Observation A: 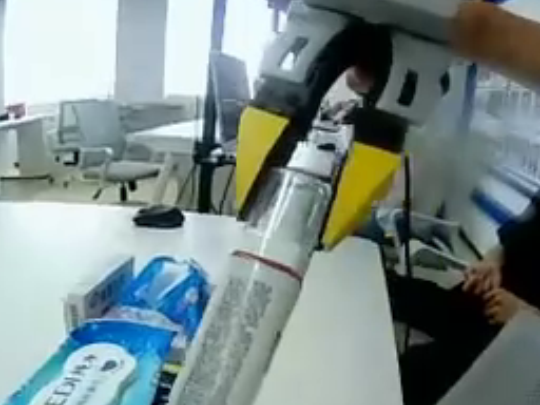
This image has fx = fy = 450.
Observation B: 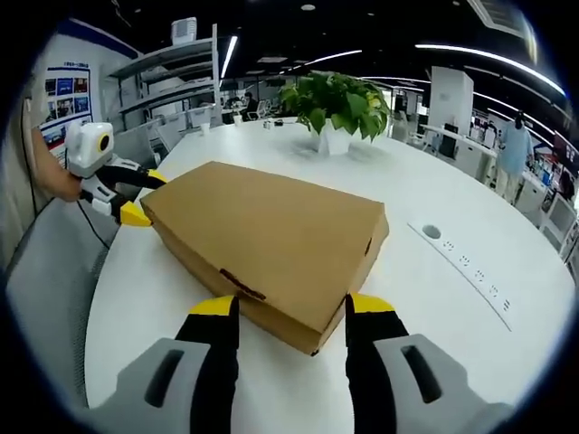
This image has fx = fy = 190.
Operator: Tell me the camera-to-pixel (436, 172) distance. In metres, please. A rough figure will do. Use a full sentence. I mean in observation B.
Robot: The camera is separated from pixel (436, 172) by 0.5m.
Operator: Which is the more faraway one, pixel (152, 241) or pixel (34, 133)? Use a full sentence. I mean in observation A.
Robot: Measured from the camera, the farther of pixel (152, 241) and pixel (34, 133) is pixel (34, 133).
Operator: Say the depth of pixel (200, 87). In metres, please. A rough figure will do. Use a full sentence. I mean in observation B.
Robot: Measured from the camera, pixel (200, 87) is 1.8m away.
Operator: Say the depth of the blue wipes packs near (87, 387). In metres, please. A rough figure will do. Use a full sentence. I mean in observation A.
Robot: From where the picture was taken, the blue wipes packs near (87, 387) is about 0.3m away.
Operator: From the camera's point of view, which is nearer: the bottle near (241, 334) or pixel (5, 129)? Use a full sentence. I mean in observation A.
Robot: Of the bottle near (241, 334) and pixel (5, 129), the one in front from the camera's view is the bottle near (241, 334).
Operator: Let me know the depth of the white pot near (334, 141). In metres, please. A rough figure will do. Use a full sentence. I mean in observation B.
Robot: The white pot near (334, 141) sits 0.6m from the camera.
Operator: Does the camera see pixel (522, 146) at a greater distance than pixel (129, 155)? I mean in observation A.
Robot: no
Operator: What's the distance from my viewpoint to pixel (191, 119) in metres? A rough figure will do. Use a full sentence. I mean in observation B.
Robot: The z-distance from the camera to pixel (191, 119) is 1.9m.
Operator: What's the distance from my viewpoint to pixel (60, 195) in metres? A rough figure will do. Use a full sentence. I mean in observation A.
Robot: Measured from the camera, pixel (60, 195) is 3.7m away.
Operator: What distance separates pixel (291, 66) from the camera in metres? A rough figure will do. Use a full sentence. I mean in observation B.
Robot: The z-distance from the camera to pixel (291, 66) is 5.4m.
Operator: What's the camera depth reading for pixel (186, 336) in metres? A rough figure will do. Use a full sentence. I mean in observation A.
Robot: The distance from the camera to pixel (186, 336) is 0.4m.
